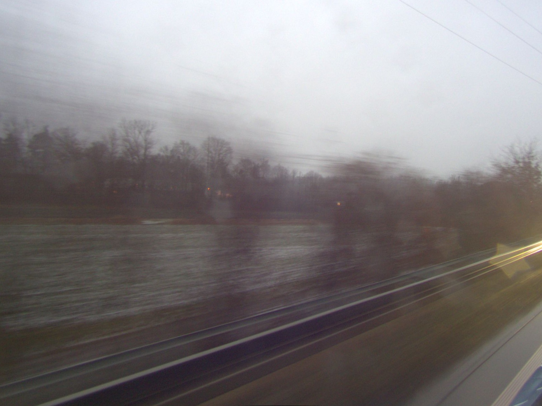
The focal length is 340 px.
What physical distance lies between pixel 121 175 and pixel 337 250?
5026 mm

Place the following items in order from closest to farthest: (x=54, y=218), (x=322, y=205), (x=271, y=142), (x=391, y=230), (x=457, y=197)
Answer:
(x=54, y=218), (x=271, y=142), (x=322, y=205), (x=391, y=230), (x=457, y=197)

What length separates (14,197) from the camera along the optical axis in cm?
414

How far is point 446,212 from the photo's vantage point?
11.7m

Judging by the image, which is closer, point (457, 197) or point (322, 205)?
point (322, 205)

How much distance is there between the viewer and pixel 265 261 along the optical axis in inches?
1033

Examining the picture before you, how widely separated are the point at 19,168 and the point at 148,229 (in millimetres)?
1602

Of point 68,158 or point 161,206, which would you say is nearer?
point 68,158

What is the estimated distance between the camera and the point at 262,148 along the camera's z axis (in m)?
6.76

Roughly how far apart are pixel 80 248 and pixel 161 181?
4.49ft

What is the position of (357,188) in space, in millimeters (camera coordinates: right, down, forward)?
(2193, -346, 8380)

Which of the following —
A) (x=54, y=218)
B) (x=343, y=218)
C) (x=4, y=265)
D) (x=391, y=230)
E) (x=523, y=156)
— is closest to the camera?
(x=4, y=265)

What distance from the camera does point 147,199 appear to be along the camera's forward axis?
5.01 meters

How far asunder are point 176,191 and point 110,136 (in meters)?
1.44

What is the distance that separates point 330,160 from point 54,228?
6.64 metres

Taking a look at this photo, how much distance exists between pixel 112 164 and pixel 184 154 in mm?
1667

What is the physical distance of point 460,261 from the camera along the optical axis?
37.7 ft

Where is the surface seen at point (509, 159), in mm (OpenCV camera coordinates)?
(17067, -3000, 23495)

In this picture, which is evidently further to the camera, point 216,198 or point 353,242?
point 353,242

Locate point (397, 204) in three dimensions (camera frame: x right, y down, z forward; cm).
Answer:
(357, 5, 938)

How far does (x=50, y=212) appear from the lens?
171 inches

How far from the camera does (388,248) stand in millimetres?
8285

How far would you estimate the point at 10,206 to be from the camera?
3.87 m
